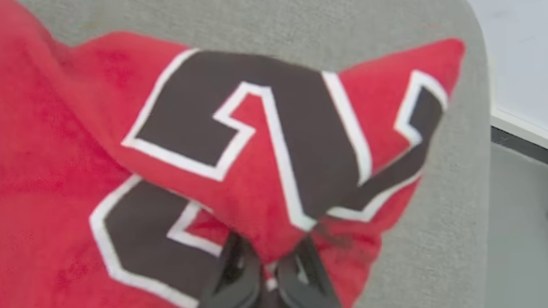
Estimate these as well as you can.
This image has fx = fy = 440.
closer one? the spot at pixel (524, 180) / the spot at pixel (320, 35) The spot at pixel (320, 35).
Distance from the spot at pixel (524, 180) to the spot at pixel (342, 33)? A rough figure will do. Roughly 0.67 m.
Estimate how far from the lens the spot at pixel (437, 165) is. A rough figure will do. Roughly 0.28 m.
